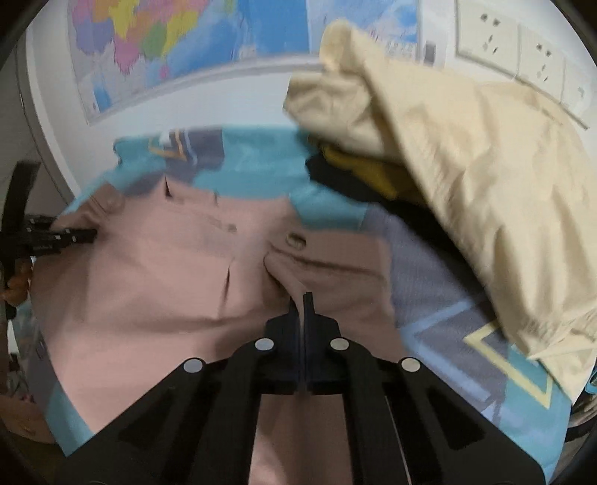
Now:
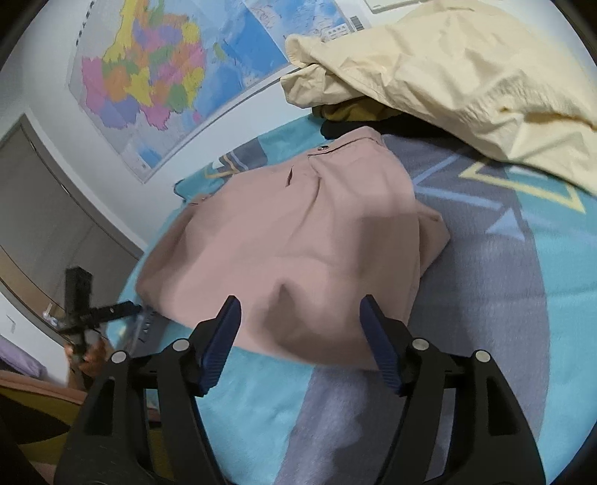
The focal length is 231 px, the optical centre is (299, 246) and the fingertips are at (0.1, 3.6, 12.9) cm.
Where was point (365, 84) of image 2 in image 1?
[427, 165]
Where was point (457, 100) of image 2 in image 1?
[542, 304]
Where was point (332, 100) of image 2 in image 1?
[352, 146]
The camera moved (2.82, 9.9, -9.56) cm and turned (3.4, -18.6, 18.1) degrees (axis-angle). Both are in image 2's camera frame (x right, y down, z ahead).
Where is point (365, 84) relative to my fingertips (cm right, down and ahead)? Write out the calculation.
In image 1: (427, 165)
Lens distortion: large, but it mostly cancels out here
Without the rotation = (427, 165) rotated by (-3.4, 18.6, -18.1) degrees = (502, 104)
Parallax in x = 502 - 365 = 137 px
Pixels from centre = 502 - 299 = 203 px
Depth = (focal length · move right - pixels from centre · move ahead) / parallax = (231 · 2.82 - 203 · (-9.56)) / 137 = (651.42 - (-1940.68)) / 137 = 2592.1 / 137 = 18.9 cm
Right of the camera ≈ 6.9 cm
Down from the camera ≈ -16.9 cm
Offset = (right, down, depth) - fingertips = (6.9, -16.9, 18.9) - (0.1, 3.6, 12.9) = (6.8, -20.5, 6.0) cm
Would closing now pinch that exact spot? no
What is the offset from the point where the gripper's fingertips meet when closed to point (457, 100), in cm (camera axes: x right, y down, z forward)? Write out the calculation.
In image 1: (542, 304)
Lens distortion: too large to triangulate
Depth ≈ 11.8 cm
Right of the camera ≈ 12.1 cm
Down from the camera ≈ -11.2 cm
Offset = (right, down, depth) - fingertips = (12.1, -11.2, 11.8) - (0.1, 3.6, 12.9) = (12.0, -14.8, -1.1) cm
Would closing now pinch that exact spot? no
